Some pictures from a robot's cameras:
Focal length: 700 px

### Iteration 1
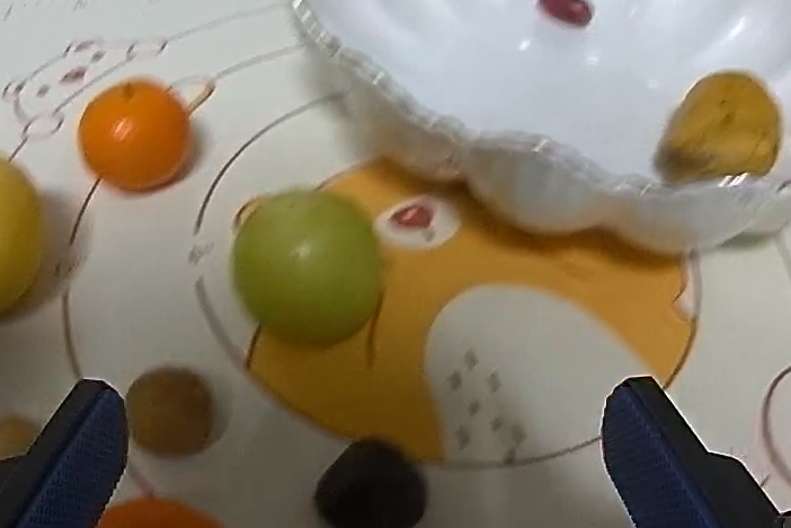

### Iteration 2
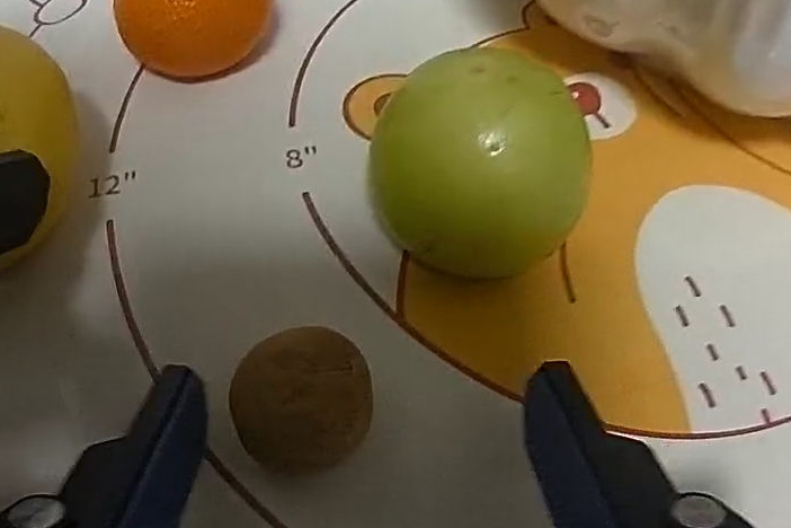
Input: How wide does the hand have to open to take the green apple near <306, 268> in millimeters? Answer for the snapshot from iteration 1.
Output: 47
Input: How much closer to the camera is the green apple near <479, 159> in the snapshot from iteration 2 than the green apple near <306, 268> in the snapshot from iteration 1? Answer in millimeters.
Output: 70
